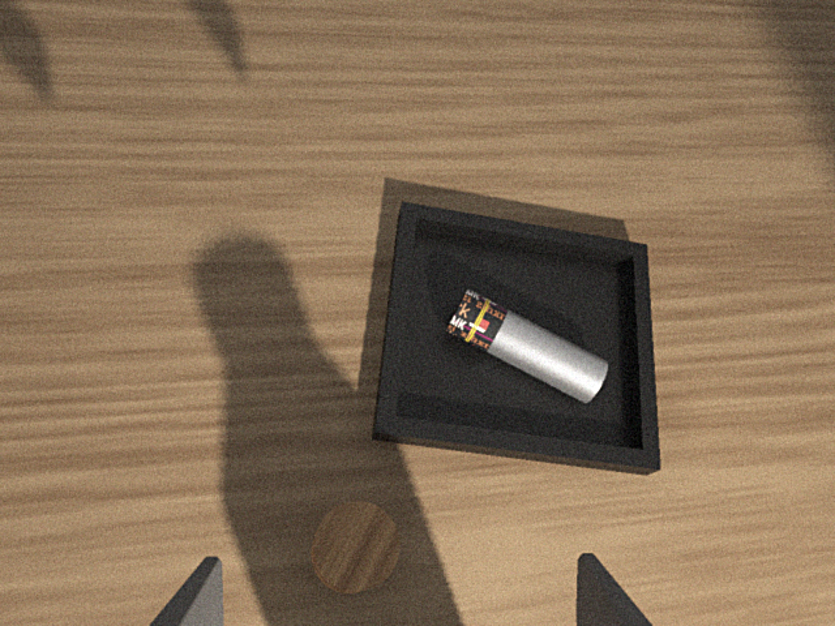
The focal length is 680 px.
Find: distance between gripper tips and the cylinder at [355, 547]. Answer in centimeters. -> About 11.4cm
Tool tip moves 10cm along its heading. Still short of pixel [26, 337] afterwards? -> Yes
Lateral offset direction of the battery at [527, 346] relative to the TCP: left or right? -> Right
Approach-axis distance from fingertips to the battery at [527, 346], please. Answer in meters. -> About 0.161m
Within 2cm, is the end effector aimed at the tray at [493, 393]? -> No
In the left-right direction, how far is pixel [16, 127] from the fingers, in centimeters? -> Left: 17.9cm
